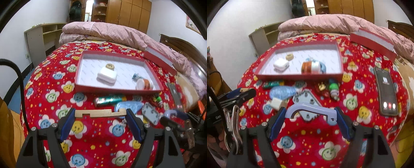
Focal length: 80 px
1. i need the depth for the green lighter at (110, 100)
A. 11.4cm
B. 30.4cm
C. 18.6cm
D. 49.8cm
C
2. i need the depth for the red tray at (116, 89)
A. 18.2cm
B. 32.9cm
A
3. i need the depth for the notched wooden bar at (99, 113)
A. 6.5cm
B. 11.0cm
B
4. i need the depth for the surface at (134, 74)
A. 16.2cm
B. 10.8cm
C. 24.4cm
C
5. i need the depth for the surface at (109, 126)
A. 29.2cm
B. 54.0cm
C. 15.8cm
C
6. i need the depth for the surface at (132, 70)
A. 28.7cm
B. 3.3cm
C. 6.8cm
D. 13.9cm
A
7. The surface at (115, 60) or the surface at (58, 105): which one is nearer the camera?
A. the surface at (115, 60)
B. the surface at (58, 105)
B
